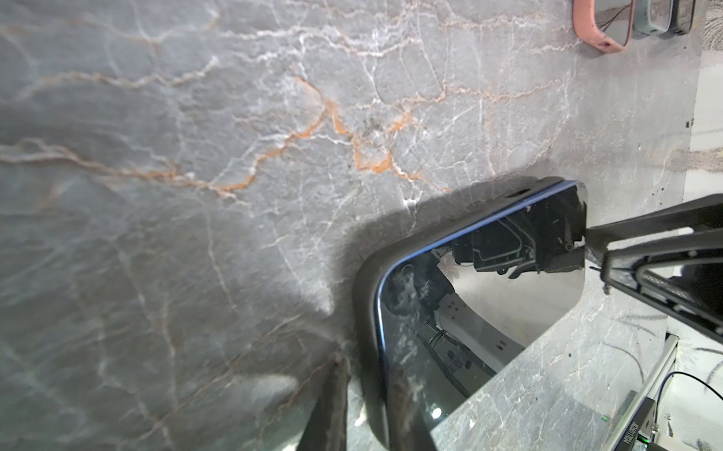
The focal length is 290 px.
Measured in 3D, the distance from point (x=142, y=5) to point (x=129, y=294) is 5.8 cm.
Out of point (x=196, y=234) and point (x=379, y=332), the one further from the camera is point (x=379, y=332).
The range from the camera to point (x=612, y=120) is 22.4 cm.
